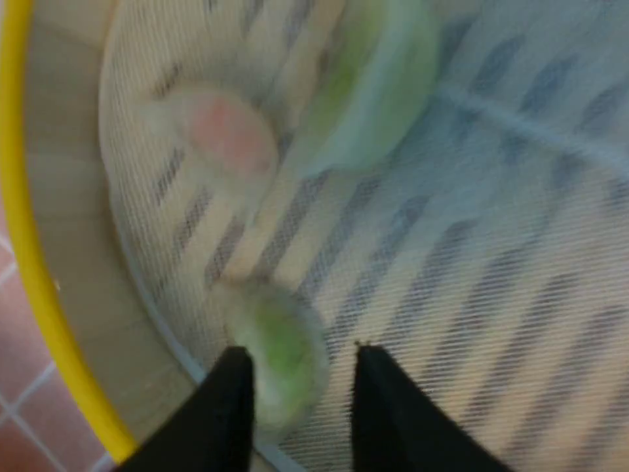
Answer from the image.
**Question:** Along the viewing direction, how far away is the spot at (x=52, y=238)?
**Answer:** 149 mm

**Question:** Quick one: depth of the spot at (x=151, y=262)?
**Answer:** 170 mm

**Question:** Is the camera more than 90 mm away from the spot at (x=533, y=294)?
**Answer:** yes

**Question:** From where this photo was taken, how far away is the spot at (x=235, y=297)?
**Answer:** 169 mm

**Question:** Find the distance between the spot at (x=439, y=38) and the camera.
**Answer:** 159 mm

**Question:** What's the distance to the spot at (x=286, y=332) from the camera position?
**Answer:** 168 mm

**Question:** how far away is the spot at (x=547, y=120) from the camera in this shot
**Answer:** 154 mm

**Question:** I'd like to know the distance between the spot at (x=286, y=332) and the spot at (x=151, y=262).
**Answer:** 44 mm

